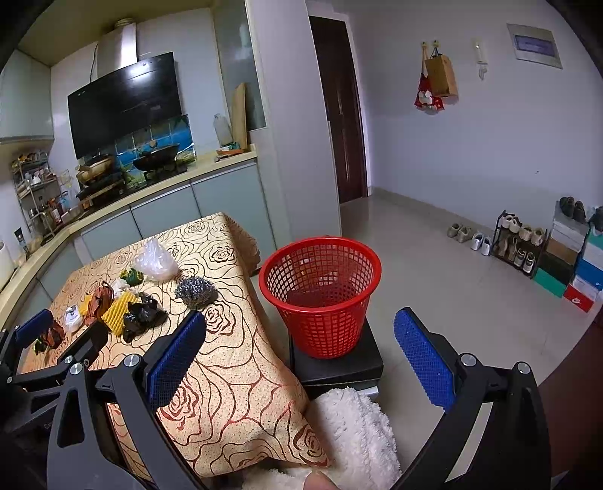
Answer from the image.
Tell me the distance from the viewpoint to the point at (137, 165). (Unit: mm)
Approximately 1083 millimeters.
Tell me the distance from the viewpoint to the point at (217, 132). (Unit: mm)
Approximately 1508 millimeters.
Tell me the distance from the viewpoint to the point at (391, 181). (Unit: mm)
Approximately 2228 millimeters.
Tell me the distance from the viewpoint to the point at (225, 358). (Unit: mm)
Approximately 253 millimeters.
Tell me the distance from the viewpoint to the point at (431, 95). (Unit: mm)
Approximately 1286 millimeters.
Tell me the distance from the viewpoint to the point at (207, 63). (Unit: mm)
Approximately 1236 millimeters.
